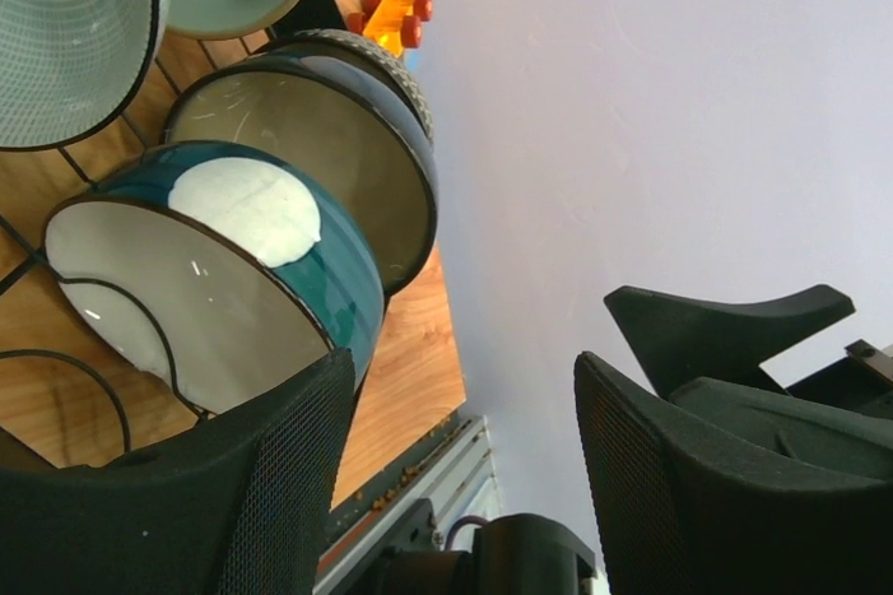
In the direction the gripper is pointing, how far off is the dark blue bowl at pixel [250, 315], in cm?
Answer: 5.0 cm.
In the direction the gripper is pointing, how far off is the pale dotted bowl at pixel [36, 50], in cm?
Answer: 8.1 cm.
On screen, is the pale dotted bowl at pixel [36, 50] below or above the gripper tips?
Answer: Above.
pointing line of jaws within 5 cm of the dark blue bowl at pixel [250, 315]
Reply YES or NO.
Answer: NO
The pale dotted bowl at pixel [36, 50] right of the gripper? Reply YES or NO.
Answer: NO
